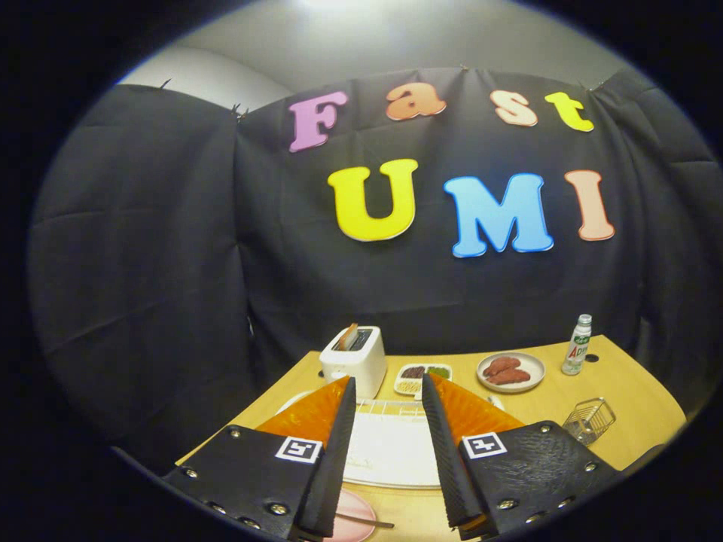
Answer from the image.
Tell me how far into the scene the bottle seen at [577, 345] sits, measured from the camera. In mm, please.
424 millimeters
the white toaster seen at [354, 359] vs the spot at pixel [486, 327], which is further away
the spot at pixel [486, 327]
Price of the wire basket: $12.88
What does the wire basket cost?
The wire basket costs $12.88.
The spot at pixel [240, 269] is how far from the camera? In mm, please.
995 millimeters
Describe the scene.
A two-fingered gripper with black and orange parts reaches toward a light wooden table holding a white toaster, a plate of reddish-brown food, a sectioned dish of food, a bottle and a small wire basket. Behind the table hangs a dark cloth with large colourful letters on it.
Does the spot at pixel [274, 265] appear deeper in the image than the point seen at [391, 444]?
yes
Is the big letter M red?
No, it's blue.
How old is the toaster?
Can't tell from the photo.
